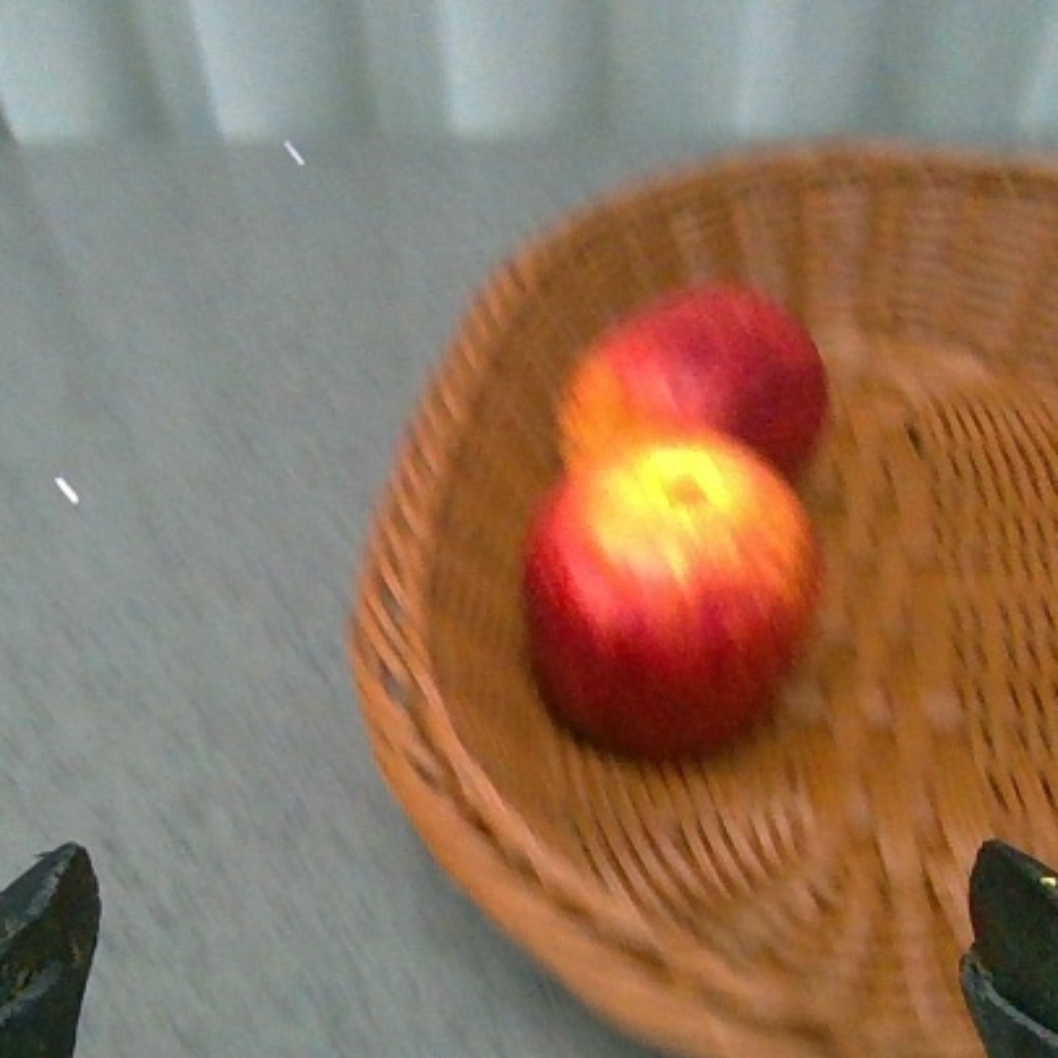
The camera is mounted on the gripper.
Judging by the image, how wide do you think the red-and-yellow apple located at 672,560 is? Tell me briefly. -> That'd be about 6 cm.
